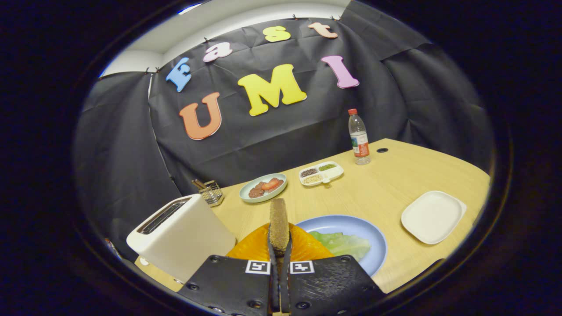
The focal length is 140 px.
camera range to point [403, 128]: 29.1 in
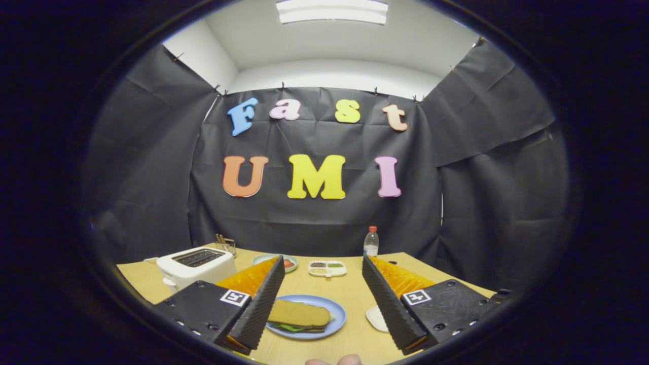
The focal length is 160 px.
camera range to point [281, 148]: 41.1 in
